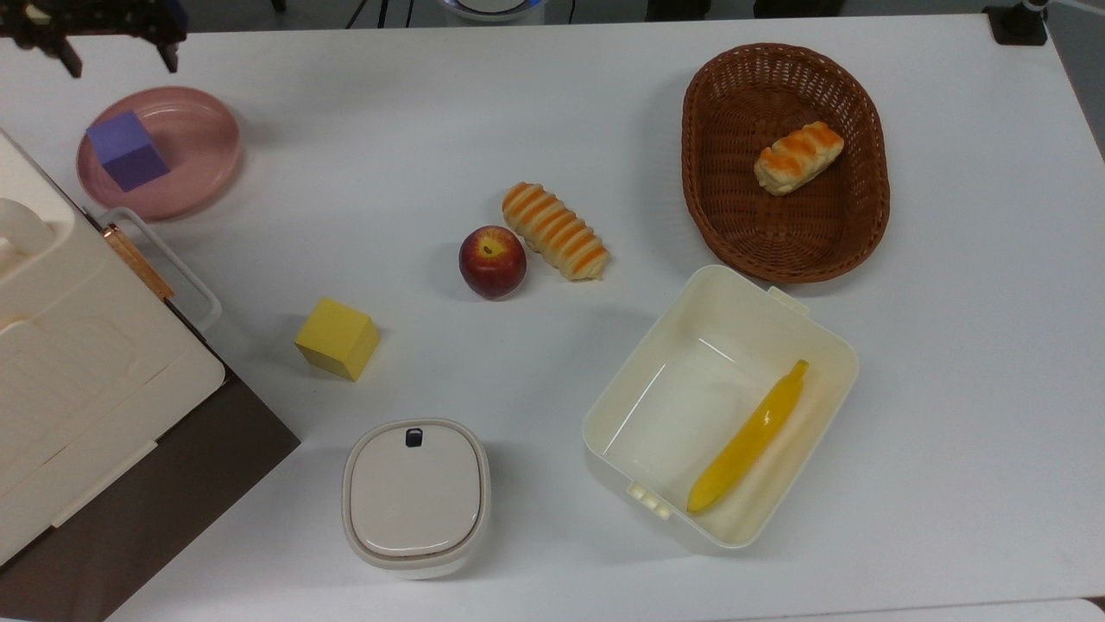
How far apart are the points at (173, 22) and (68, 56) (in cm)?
12.3
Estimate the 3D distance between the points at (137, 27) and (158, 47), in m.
0.028
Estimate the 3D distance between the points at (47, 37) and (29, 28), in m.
0.033
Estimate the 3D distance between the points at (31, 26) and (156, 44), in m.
0.111
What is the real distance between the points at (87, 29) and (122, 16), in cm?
3.8
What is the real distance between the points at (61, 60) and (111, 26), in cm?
8.0
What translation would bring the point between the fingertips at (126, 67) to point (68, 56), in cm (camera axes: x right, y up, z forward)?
-4.0, 0.2, -2.8
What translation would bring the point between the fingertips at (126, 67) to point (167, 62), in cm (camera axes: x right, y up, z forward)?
4.8, 0.1, -1.4
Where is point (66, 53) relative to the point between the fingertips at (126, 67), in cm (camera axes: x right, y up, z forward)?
-4.0, 0.4, -3.0
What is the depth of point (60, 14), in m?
0.678
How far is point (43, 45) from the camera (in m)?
0.716
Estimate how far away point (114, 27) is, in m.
0.701
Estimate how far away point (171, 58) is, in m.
0.760
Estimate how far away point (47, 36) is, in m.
0.704
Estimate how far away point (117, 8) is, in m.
0.689
